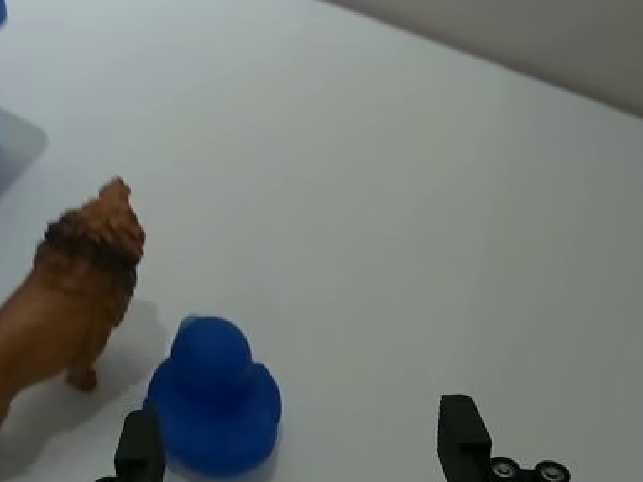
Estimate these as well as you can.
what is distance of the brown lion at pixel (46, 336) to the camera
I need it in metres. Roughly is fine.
0.20 metres
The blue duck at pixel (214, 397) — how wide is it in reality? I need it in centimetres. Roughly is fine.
5 centimetres
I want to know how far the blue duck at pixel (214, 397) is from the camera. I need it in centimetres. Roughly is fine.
22 centimetres
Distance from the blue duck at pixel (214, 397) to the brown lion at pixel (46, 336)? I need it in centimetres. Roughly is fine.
6 centimetres
